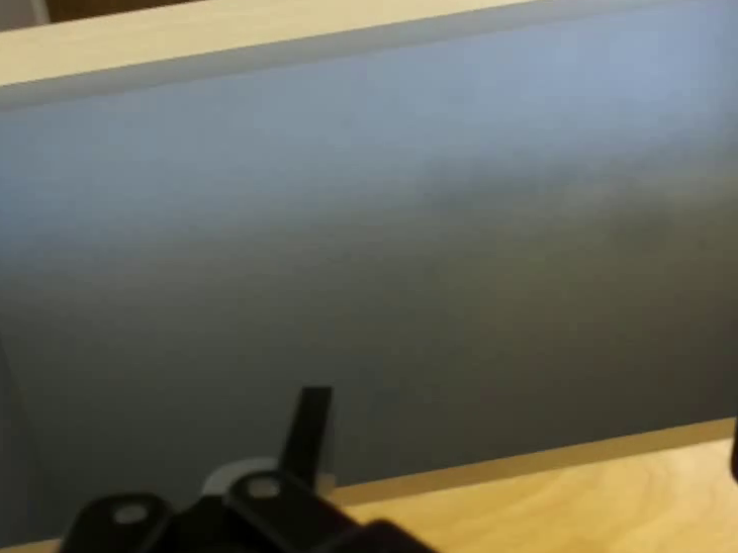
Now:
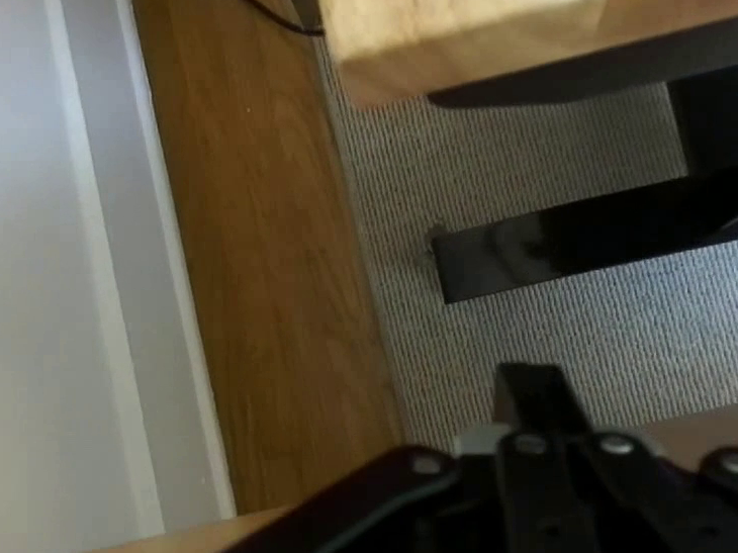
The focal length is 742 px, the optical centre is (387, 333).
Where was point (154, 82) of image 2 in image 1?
out of view
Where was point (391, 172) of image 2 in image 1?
out of view
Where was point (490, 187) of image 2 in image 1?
out of view
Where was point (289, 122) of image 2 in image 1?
out of view
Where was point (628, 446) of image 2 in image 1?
on the gripper
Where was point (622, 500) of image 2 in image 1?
on the gripper
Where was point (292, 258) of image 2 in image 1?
out of view
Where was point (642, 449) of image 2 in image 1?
on the gripper
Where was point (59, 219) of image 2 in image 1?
out of view
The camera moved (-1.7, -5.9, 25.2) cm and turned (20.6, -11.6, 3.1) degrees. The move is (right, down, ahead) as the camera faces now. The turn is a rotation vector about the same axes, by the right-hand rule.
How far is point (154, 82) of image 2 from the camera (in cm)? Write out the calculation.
In image 1: out of view, so can't triangulate
Depth ≈ 102.5 cm
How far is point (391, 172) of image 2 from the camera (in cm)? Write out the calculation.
In image 1: out of view, so can't triangulate
Depth ≈ 84.8 cm
